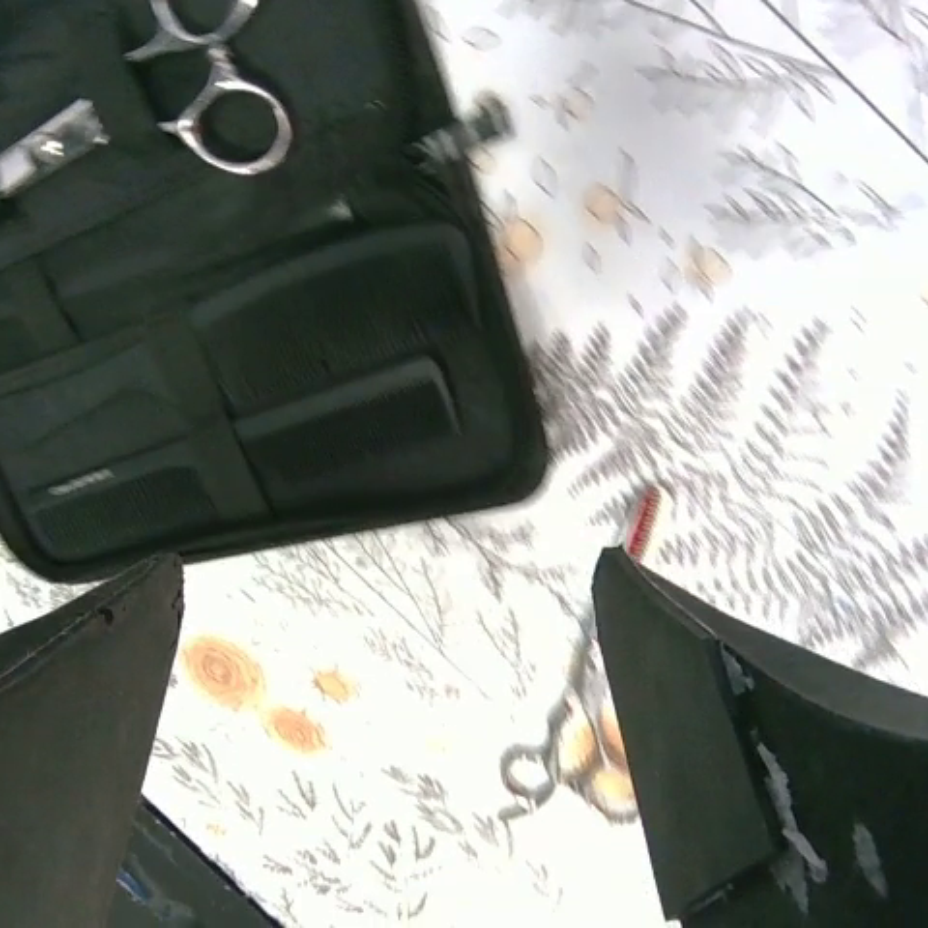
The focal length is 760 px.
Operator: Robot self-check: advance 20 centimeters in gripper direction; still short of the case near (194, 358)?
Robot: No
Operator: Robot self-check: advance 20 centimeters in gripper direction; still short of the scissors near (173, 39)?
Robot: No
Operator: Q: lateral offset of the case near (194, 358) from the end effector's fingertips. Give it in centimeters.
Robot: 6.6 left
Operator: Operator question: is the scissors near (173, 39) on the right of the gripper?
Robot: No
